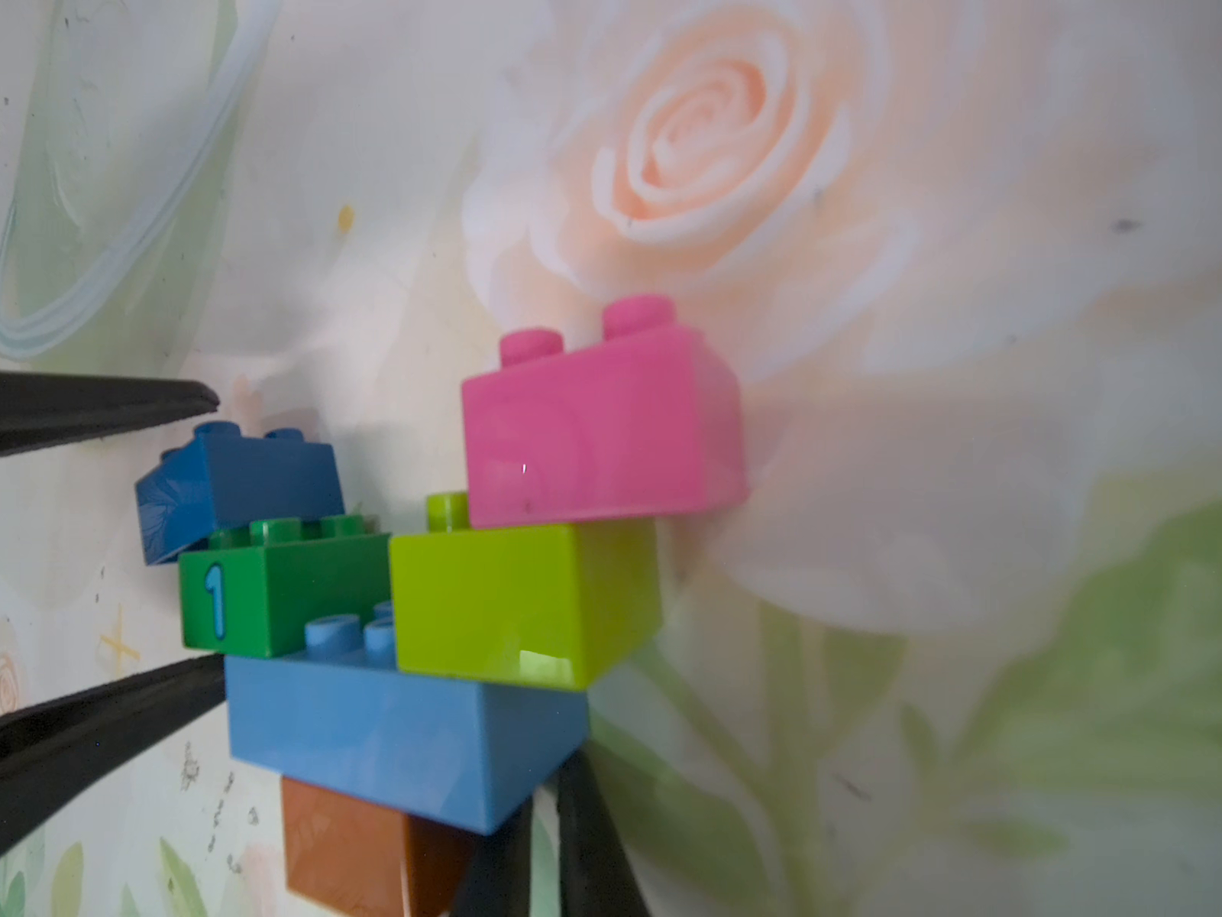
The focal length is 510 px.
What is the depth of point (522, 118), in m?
0.104
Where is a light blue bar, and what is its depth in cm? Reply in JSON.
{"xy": [404, 738], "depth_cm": 7.9}
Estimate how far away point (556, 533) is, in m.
0.067
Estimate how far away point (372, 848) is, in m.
0.083
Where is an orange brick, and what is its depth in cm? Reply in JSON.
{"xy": [348, 848], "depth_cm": 8.6}
